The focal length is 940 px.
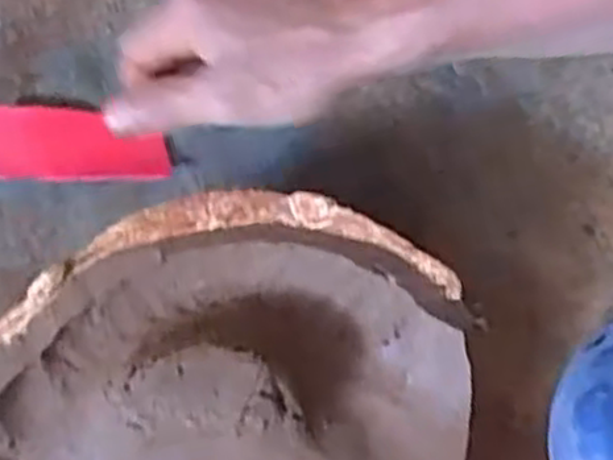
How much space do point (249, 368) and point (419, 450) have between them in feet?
0.291

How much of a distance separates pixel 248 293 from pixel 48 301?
0.096m

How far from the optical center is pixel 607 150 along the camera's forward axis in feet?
1.843

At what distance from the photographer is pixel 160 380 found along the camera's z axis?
0.418 meters

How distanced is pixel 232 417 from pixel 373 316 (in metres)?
0.085

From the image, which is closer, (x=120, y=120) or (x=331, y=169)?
(x=120, y=120)

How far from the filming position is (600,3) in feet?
1.301

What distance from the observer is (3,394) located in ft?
1.418

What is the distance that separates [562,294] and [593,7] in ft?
0.591

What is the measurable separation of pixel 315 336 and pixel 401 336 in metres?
0.042

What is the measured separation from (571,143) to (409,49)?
0.627 feet

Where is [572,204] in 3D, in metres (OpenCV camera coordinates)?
(0.155, -0.015, 0.544)

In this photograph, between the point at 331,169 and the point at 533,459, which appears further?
the point at 331,169

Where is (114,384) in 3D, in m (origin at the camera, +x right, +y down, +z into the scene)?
(-0.086, 0.069, 0.420)

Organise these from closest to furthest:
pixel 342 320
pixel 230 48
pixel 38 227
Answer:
1. pixel 230 48
2. pixel 342 320
3. pixel 38 227

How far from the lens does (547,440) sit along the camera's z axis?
0.479 m

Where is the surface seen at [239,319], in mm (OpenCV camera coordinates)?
(-32, 43, 451)

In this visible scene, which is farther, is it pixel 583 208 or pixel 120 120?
pixel 583 208

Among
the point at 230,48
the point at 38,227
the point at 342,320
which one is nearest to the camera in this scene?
the point at 230,48

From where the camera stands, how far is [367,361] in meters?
0.451

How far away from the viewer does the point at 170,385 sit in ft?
1.366

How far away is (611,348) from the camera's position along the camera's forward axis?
46.5cm

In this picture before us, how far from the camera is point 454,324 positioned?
433 millimetres
